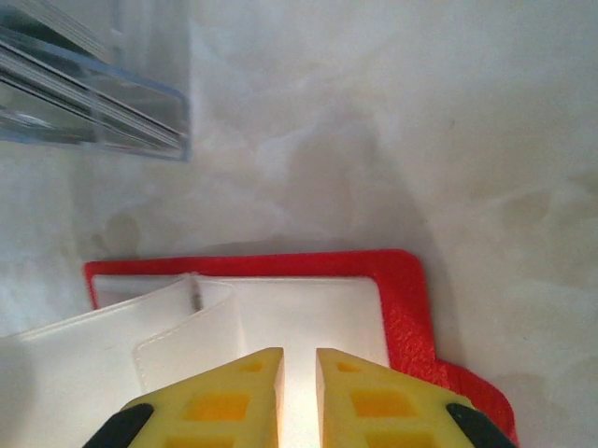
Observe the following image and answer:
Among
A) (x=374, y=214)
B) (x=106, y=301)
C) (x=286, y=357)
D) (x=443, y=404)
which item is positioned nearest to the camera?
(x=443, y=404)

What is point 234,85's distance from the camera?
109 millimetres

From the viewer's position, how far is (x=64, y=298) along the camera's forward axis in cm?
20.3

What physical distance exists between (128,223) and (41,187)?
3.03 inches

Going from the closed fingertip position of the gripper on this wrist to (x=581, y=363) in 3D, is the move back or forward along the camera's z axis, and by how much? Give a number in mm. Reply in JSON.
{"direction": "back", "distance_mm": 18}

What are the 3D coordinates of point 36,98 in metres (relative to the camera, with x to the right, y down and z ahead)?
(-0.068, -0.034, 0.095)

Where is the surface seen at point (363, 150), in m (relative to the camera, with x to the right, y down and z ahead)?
(0.016, -0.019, 0.092)

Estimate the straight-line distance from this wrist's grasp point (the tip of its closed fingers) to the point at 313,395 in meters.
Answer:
0.025

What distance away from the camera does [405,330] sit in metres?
0.093

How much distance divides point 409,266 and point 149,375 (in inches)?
3.08

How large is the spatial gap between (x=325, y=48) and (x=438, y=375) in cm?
8.6

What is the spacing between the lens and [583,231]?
70mm

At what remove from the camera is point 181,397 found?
66mm

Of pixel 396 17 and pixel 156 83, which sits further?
pixel 156 83

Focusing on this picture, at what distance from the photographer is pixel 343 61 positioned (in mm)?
90

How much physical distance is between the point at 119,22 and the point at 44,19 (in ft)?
0.063

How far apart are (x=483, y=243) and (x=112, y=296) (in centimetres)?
15.0

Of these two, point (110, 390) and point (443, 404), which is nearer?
point (443, 404)

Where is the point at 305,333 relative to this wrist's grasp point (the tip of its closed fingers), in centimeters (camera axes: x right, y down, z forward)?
(0.1, -0.4, 1.6)

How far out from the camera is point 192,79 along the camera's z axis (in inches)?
4.64

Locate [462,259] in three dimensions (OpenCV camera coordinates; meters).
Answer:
(0.037, 0.007, 0.084)

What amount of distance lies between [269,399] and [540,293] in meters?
0.060

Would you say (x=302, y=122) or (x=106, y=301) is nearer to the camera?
(x=302, y=122)

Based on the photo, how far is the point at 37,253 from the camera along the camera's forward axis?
21.0 centimetres

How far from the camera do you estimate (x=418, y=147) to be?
84 millimetres

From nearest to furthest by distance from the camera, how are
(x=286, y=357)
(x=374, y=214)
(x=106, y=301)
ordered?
1. (x=374, y=214)
2. (x=286, y=357)
3. (x=106, y=301)

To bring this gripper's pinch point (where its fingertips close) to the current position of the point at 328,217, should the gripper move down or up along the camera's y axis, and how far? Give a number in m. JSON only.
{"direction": "up", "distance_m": 0.038}
